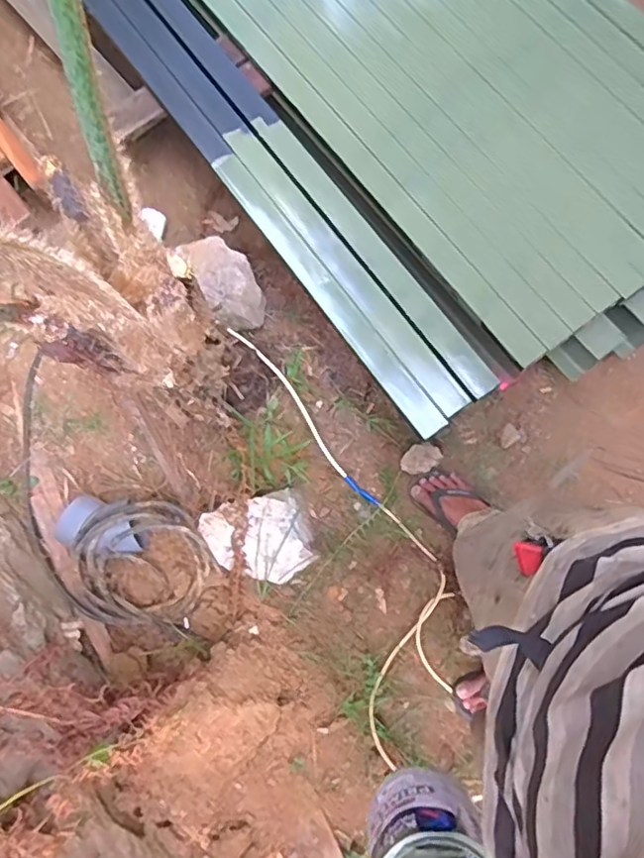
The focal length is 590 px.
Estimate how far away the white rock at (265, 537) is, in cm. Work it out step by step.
Edge pixels: (208, 547), (310, 523)
Actual size ≈ 22.3 cm
Apparent size = √((310 - 208)² + (547 - 523)²) = 105 px
Depth = focal length × actual size / apparent size = 590 × 22.3 / 105 = 125.3 cm
